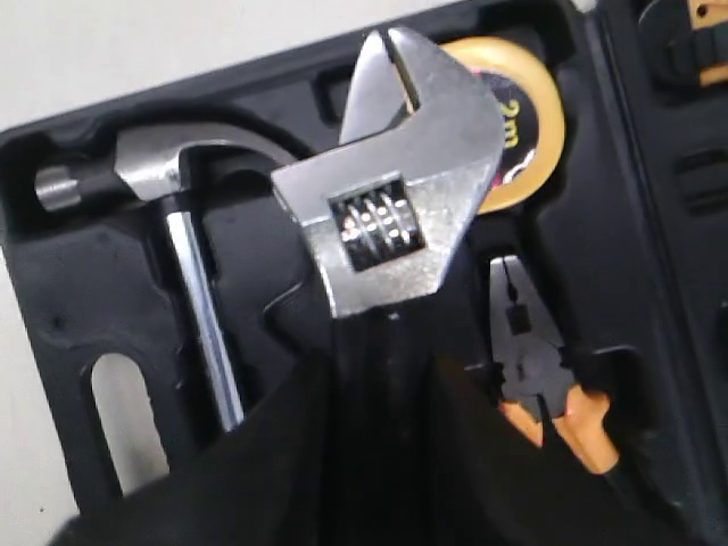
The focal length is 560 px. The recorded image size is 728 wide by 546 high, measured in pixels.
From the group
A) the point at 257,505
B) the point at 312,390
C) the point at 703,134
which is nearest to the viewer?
the point at 257,505

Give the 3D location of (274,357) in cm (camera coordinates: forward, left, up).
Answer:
(20.1, 3.2, -3.9)

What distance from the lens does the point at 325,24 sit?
214 mm

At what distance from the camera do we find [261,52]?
0.216m

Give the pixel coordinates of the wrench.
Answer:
[394,216]

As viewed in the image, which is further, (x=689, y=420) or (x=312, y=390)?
(x=689, y=420)

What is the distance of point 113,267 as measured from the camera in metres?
0.199

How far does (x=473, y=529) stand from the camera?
0.075 meters

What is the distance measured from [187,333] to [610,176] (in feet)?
0.515

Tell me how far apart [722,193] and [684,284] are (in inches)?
1.28

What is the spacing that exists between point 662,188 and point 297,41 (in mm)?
141

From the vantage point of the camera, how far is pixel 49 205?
0.673 ft

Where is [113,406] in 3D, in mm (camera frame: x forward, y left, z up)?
(227, 100, -63)

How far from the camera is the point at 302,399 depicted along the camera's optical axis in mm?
92

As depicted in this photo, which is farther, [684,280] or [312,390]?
[684,280]

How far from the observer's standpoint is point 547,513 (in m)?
0.061

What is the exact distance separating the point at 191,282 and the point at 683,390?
0.564 feet

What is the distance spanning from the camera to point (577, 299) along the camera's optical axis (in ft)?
0.639
